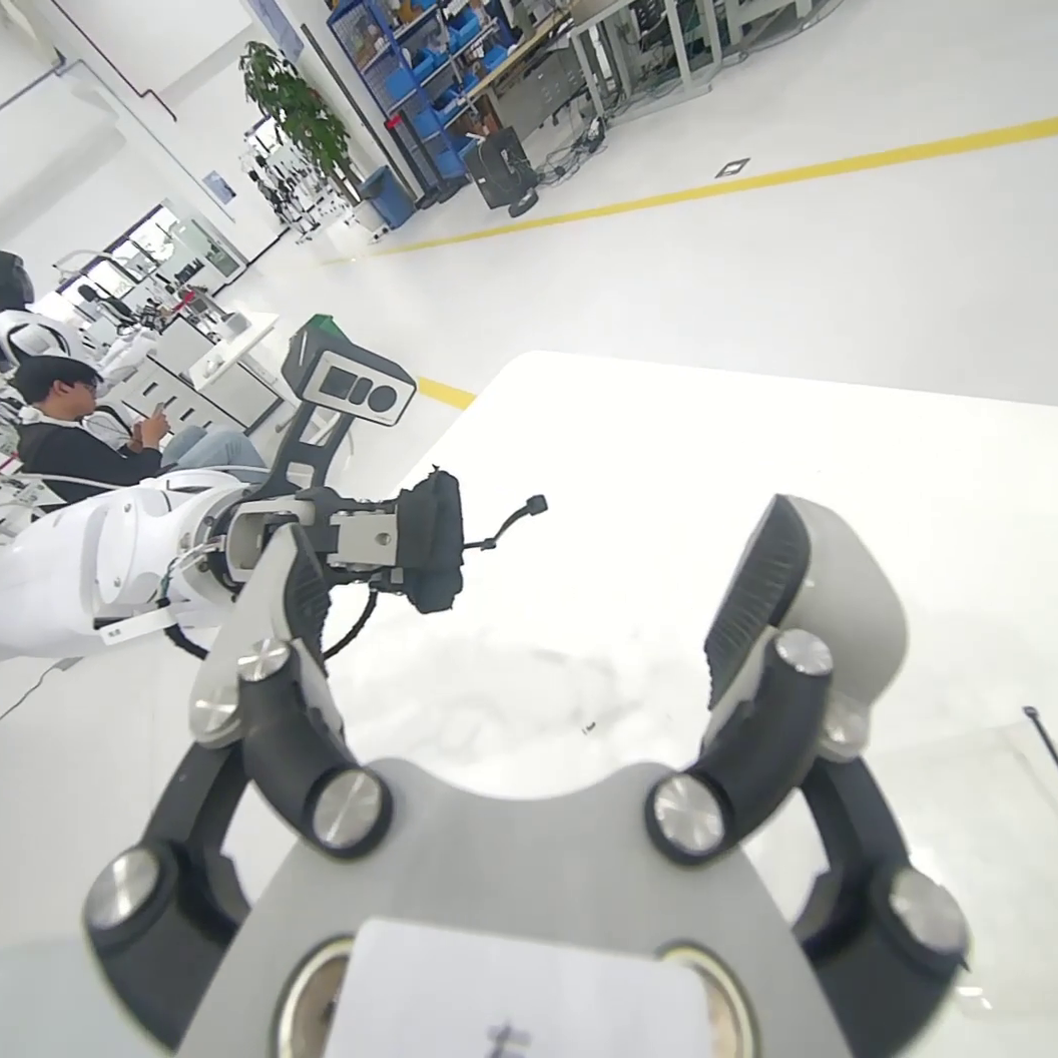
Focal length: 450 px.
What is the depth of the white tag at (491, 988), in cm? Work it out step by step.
Physical span ~ 3.4 cm
Edges: (343, 988), (702, 988)
Span in the image = 702 - 343 = 359 px
Distance = focal length * physical span / span in the image = 450 * 3.4 / 359 = 4.3 cm
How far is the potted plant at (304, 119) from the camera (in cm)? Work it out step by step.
Physical span ~ 55.1 cm
Edges: (281, 142), (324, 101)
Span in the image = sqrt((324 - 281)**2 + (142 - 101)**2) = 59 px
Distance = focal length * physical span / span in the image = 450 * 55.1 / 59 = 420.3 cm
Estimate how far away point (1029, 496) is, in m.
0.30
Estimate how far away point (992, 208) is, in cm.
125.8
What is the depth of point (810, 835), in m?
0.25
